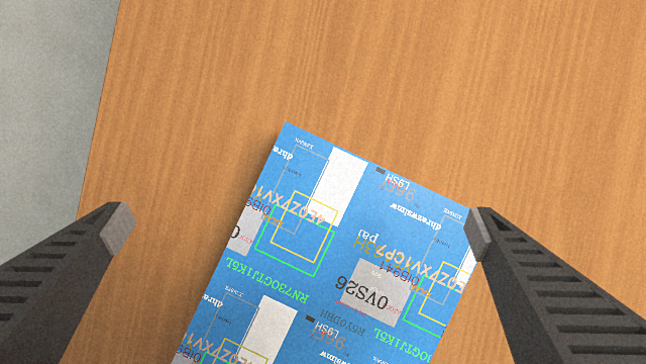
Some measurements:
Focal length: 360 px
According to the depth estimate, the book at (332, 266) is 20.0 centimetres from the camera.
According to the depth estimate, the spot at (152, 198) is 23.2 centimetres from the camera.
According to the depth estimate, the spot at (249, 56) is 23.1 centimetres from the camera.
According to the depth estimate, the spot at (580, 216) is 22.9 centimetres from the camera.
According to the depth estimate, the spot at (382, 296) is 20.0 centimetres from the camera.
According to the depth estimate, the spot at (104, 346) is 23.3 centimetres from the camera.
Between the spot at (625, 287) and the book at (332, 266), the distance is 18.8 centimetres.
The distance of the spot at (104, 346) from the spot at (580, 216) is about 31.4 centimetres.
